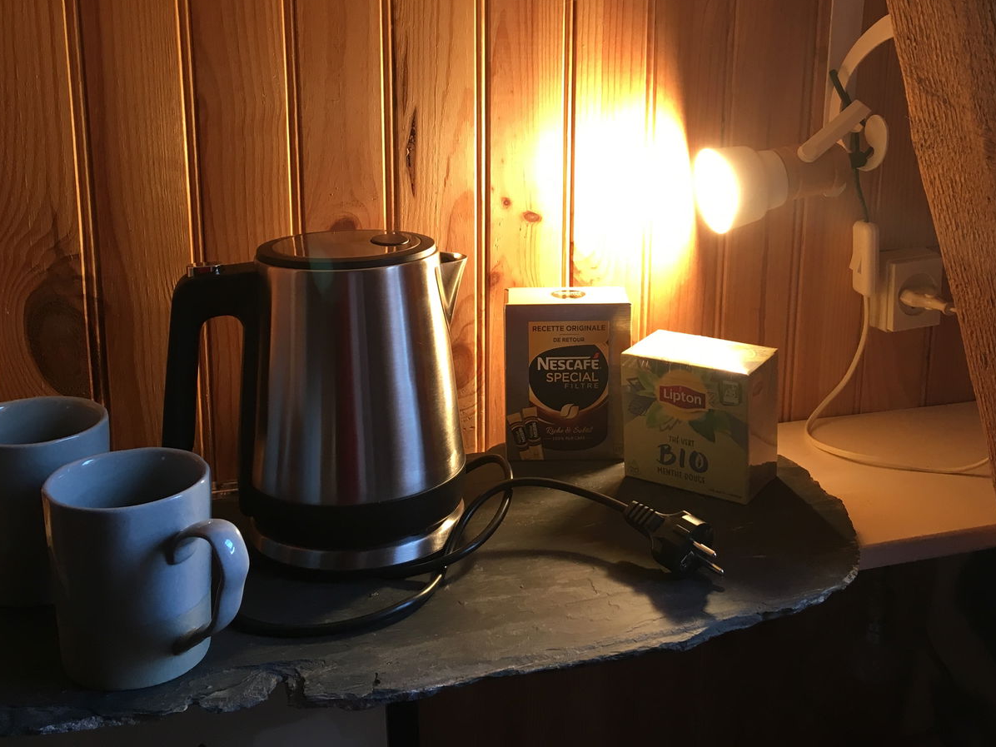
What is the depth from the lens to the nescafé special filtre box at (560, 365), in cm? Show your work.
Opposite edges: (568, 287), (568, 460)
Physical span across the line of sight ~ 14.2 cm
Apparent span = 460 - 287 = 173 px
Focal length ~ 1120 px
Depth = focal length * physical span / apparent span = 1120 * 14.2 / 173 = 91.9 cm
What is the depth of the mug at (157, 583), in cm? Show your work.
Opposite edges: (141, 448), (141, 689)
Physical span across the line of sight ~ 13.2 cm
Apparent span = 689 - 448 = 241 px
Depth = focal length * physical span / apparent span = 1120 * 13.2 / 241 = 61.3 cm
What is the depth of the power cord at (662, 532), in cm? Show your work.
Opposite edges: (235, 619), (713, 538)
Physical span across the line of sight ~ 32.5 cm
Apparent span = sqrt((713 - 235)**2 + (619 - 538)**2) = 485 px
Depth = focal length * physical span / apparent span = 1120 * 32.5 / 485 = 75.1 cm
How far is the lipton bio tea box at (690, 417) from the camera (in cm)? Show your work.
Opposite edges: (699, 335), (700, 494)
Physical span across the line of sight ~ 12.3 cm
Apparent span = sqrt((700 - 699)**2 + (494 - 335)**2) = 159 px
Depth = focal length * physical span / apparent span = 1120 * 12.3 / 159 = 86.6 cm
